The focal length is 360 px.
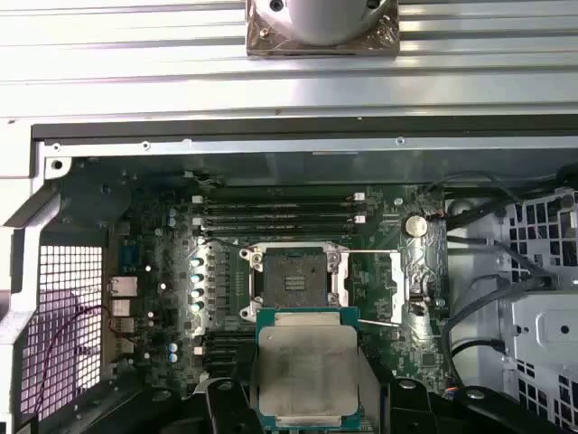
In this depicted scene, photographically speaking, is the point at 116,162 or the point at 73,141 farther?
the point at 116,162

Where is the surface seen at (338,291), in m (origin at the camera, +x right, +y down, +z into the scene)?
(0.046, 0.064, 0.324)

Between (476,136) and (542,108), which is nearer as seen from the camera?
(476,136)

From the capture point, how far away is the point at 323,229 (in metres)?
0.336

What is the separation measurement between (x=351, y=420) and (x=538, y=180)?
29.3 cm

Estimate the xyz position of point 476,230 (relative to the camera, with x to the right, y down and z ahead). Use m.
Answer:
(0.187, 0.009, 0.352)

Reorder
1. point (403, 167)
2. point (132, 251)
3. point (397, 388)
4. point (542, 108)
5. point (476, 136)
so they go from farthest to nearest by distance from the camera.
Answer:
point (542, 108)
point (132, 251)
point (403, 167)
point (476, 136)
point (397, 388)

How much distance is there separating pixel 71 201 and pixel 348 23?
0.287m

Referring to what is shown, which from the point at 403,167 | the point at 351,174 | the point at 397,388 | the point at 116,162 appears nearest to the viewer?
the point at 397,388

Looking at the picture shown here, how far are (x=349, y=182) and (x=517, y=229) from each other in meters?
0.160

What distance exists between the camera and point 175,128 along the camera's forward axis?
0.636 ft

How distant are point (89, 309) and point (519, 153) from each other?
330 millimetres

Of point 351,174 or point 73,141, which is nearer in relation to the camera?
point 73,141

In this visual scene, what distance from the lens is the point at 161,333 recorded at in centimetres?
33.0

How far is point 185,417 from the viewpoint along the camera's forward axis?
0.104m

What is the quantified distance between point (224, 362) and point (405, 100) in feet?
1.028

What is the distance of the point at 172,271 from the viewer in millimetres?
337

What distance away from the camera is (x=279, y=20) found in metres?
0.352

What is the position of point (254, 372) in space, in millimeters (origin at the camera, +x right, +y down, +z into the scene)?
(-12, 57, 135)

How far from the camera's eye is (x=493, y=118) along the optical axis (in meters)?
0.191

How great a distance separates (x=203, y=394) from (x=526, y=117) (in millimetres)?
206

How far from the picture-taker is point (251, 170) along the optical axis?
30.1 cm

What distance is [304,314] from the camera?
0.160 m
